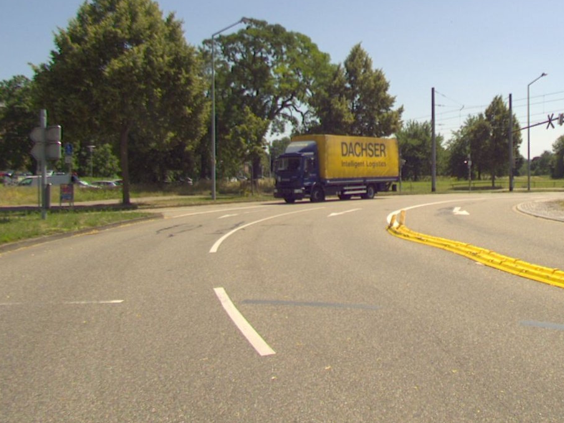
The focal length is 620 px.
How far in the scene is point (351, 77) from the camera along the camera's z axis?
45.7 meters

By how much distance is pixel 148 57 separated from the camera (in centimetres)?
2960

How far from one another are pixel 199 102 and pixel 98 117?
5335 millimetres

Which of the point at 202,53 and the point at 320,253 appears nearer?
the point at 320,253

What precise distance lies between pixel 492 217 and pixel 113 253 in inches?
392

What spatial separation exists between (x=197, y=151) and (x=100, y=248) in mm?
34005

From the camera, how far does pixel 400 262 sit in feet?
29.1

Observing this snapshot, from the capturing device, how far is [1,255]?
1217cm

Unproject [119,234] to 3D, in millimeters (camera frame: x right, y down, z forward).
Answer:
(-3937, 533, 16195)

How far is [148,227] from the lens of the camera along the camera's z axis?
18209 mm

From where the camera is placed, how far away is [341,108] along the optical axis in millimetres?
47309

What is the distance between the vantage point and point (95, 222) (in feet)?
61.2

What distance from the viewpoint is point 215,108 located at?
112ft

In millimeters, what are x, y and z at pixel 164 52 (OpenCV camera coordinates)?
(-5519, -7433, 30447)

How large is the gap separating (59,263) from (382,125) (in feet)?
128

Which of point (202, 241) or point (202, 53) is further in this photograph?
point (202, 53)

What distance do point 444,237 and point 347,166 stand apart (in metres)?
22.9

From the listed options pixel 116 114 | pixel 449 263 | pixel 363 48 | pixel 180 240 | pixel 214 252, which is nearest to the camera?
pixel 449 263

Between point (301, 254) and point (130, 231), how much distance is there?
26.3 feet

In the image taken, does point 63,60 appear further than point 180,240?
Yes

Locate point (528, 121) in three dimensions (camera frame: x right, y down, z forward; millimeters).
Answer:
(25750, -9083, 62066)

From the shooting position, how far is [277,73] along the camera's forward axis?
53.5 m

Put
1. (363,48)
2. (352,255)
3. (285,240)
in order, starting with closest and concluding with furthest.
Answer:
(352,255) → (285,240) → (363,48)
